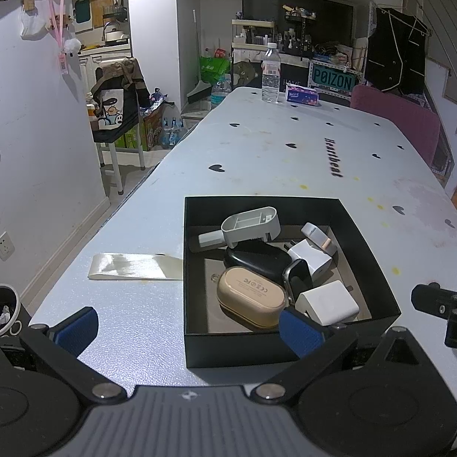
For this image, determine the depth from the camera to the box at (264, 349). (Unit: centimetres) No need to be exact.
21 cm

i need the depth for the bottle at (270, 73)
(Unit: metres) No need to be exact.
0.78 m

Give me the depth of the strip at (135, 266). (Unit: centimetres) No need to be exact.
32 cm

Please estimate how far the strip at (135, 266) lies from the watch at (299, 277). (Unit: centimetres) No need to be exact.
19 cm

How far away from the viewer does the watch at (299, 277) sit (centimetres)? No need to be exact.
27 cm

